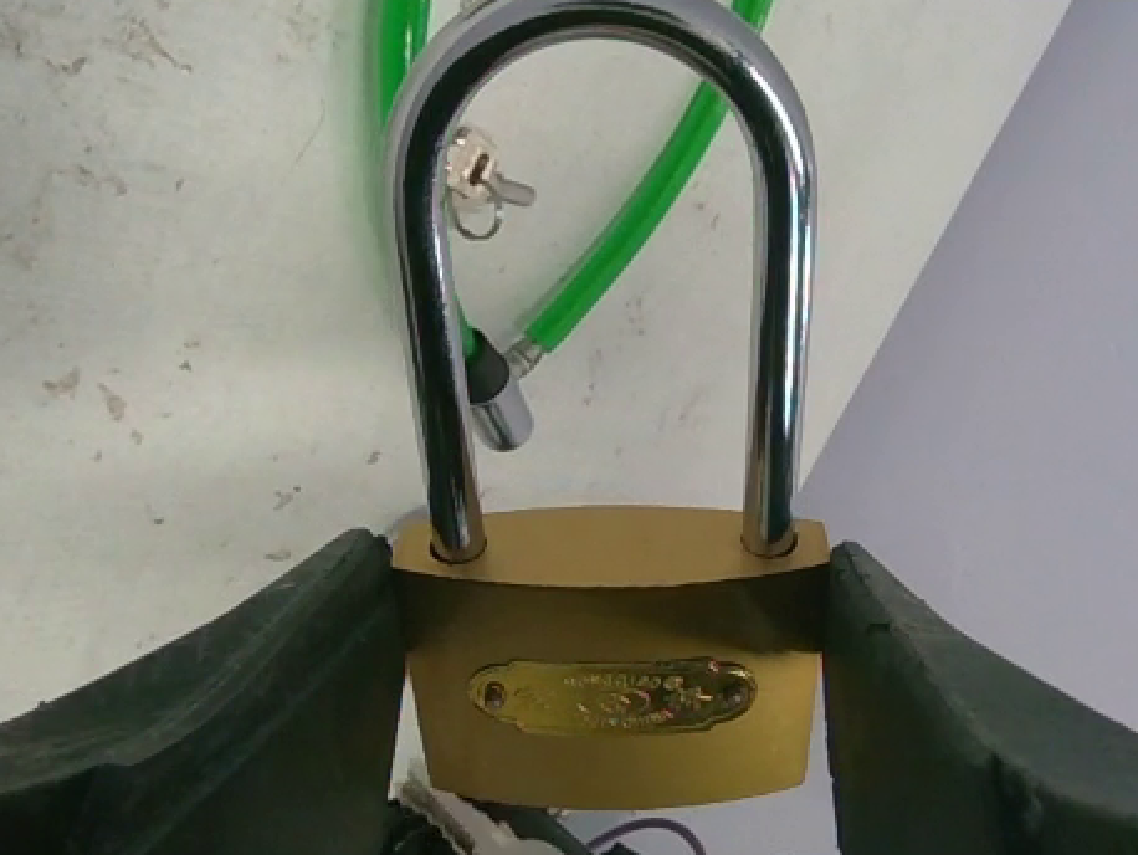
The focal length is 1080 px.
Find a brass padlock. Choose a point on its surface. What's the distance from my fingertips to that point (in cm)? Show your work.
Where the fingertips would meet: pixel (608, 556), depth ≈ 14.9 cm
Brass padlock: pixel (609, 625), depth ≈ 13.6 cm
Forward = object depth − fingertip depth = 13.6 − 14.9 = -1.3 cm
Right of the fingertips ≈ 0.1 cm
Down from the fingertips ≈ 0.7 cm
Straight-line distance = √(forward² + right² + down²) = √((-1.3)² + 0.1² + 0.7²) = 1.5 cm
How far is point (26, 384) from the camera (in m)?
0.247
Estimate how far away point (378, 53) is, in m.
0.272
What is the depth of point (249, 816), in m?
0.087
